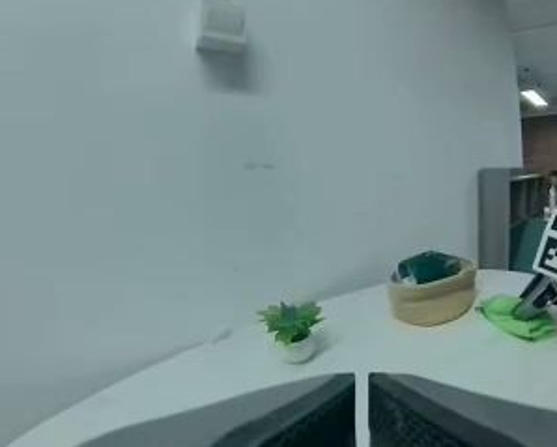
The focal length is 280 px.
Compute the norm of the vector from the cloth located at [539, 330] to the surface at [511, 64]. Report lengths in centimetres.
Answer: 194.2 cm
Please tell me the depth of the counter located at [223, 380] as seen from the camera. Report lengths in centimetres.
Answer: 41.9 cm
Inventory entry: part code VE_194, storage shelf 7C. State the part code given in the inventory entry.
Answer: The part code is VE_194.
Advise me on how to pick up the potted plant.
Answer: Grip it gently by its white pot rather than by the leaves, and keep it upright.
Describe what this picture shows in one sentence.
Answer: A gripper's dark fingers reach toward a white table against a pale wall, with a small potted plant, a woven basket holding a dark green item, and a bright green cloth being touched by another gripper at the right.
Determine whether the surface at [221, 348] or the plant located at [292, 326] is closer to the camera.
Answer: the plant located at [292, 326]
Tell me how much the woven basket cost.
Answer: I can't tell the basket's price from the photo.
distance from camera to the surface at [511, 64] (centimetres)?
Answer: 131.0 cm
